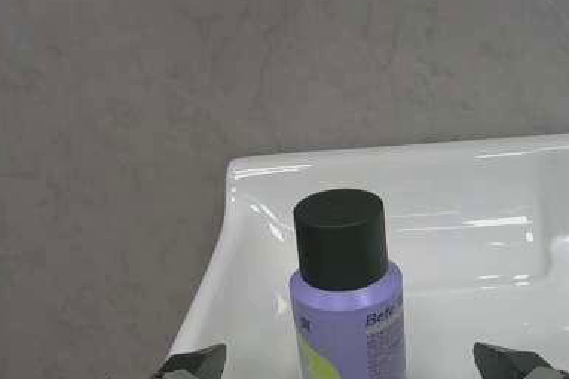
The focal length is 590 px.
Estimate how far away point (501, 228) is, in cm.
38.7
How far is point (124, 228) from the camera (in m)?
0.466
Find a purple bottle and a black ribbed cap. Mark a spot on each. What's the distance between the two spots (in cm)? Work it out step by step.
Purple bottle: at (343, 286), depth: about 20.9 cm
Black ribbed cap: at (340, 222), depth: about 20.4 cm
Offset in the image plane: about 2.3 cm
Depth offset = 20.9 - 20.4 = 0.5 cm
Total distance = sqrt(offset in the image plane^2 + depth offset^2) = sqrt(2.3^2 + 0.5^2) = 2.4 cm
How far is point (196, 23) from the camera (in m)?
0.387
